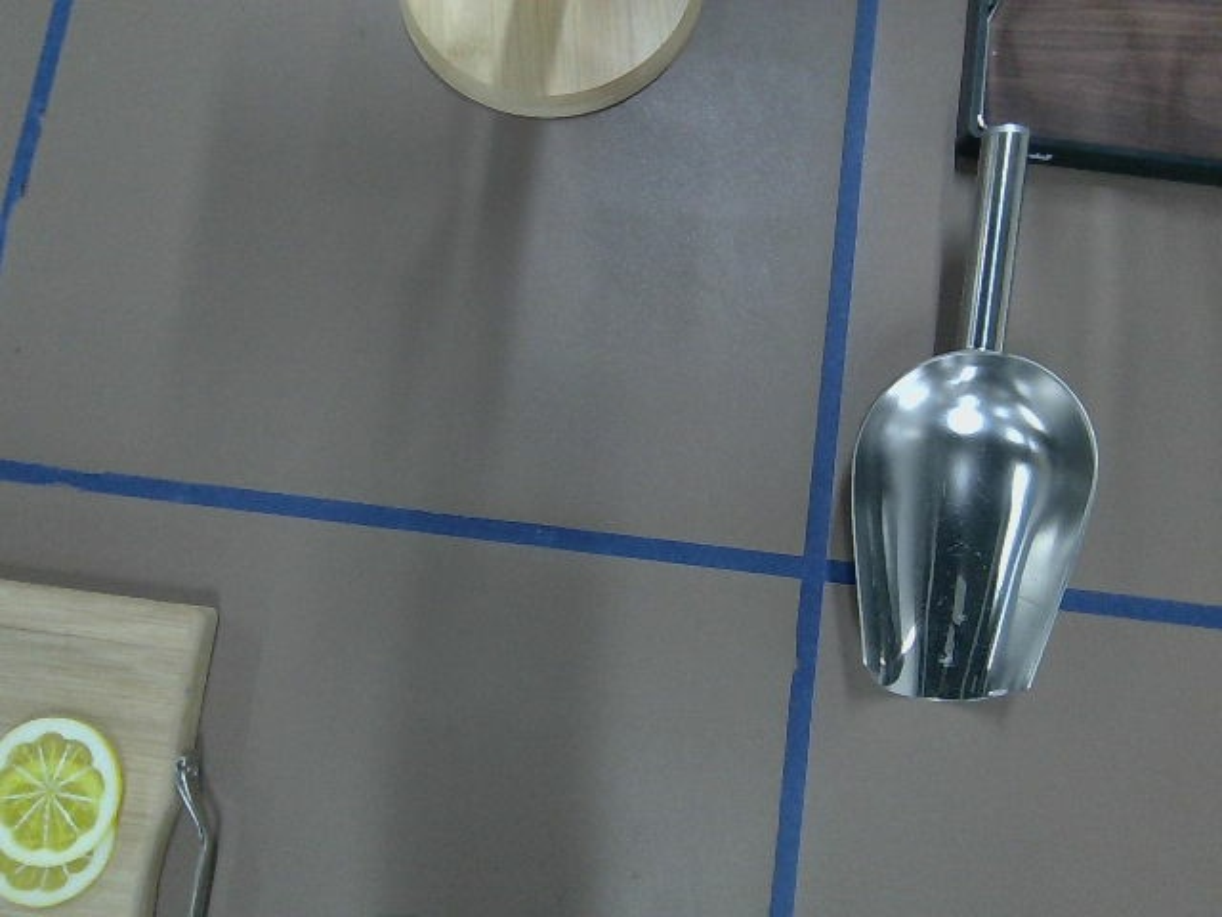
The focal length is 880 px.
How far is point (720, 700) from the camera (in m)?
0.39
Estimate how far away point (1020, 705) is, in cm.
38.2
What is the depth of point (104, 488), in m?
0.41
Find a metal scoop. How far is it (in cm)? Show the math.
Location: (974, 459)
Opposite edges: (886, 391), (1095, 445)
Size in pixels = √((1095 - 886)² + (445 - 391)²) = 216 px
Actual size ≈ 8.4 cm
Distance from the camera = focal length · actual size / size in pixels = 880 · 8.4 / 216 = 34.2 cm
